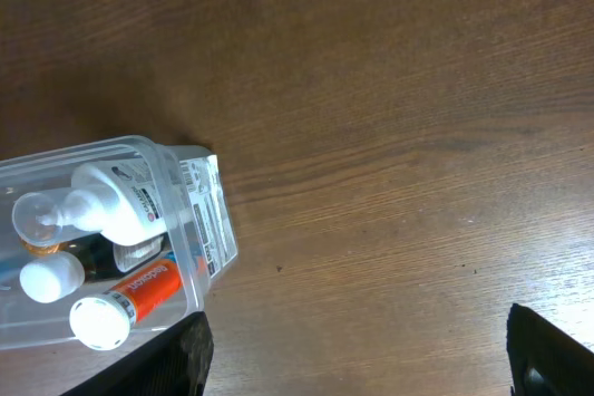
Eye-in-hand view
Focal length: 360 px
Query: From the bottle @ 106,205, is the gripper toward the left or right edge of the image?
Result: right
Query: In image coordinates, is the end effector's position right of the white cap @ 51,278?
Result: Yes.
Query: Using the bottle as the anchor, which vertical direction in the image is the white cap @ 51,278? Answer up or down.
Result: down
